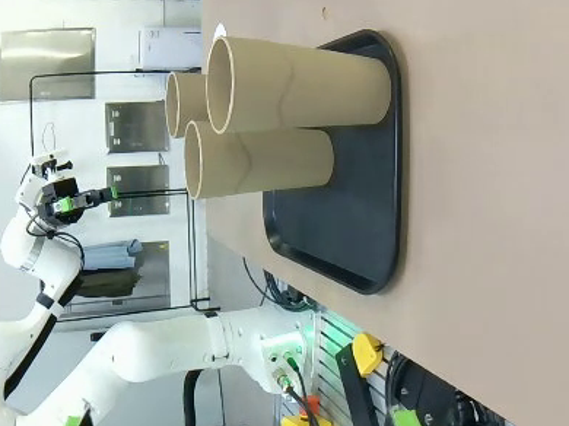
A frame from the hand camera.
Relative to pixel column 260, row 26, how far back does pixel column 190, row 223 sit, in cm?
About 352.2 centimeters.
Pixel column 422, row 150 or pixel column 204, row 152: which one is farther away from the camera?
Pixel column 204, row 152.
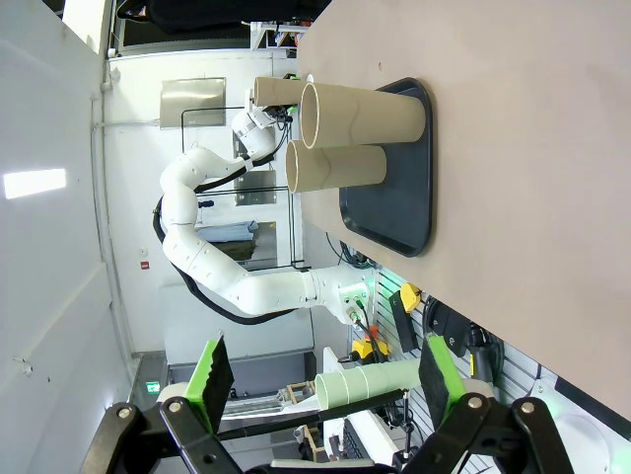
Relative to pixel column 515, row 316, how far back does pixel column 474, row 355 sit, in cm?
About 20.6 centimeters.
Pixel column 99, row 103 or pixel column 252, row 355: which one is farther away from the camera?
Pixel column 252, row 355.
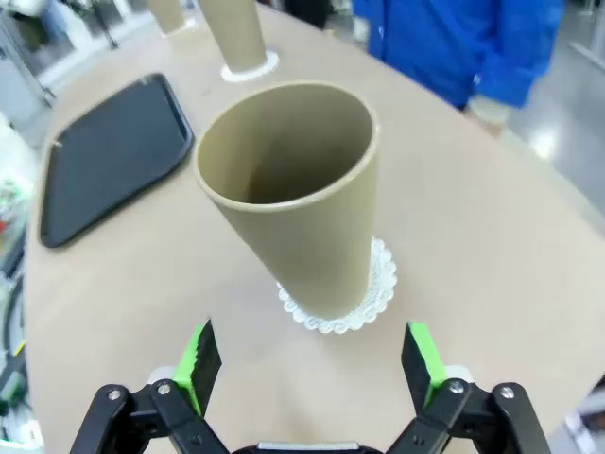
Relative to pixel column 411, row 365, how far back does pixel column 296, row 429 sit, in cm?
About 10.2 centimeters.
Pixel column 531, row 380 or pixel column 276, row 14: which one is farther away from the camera?
Pixel column 276, row 14.
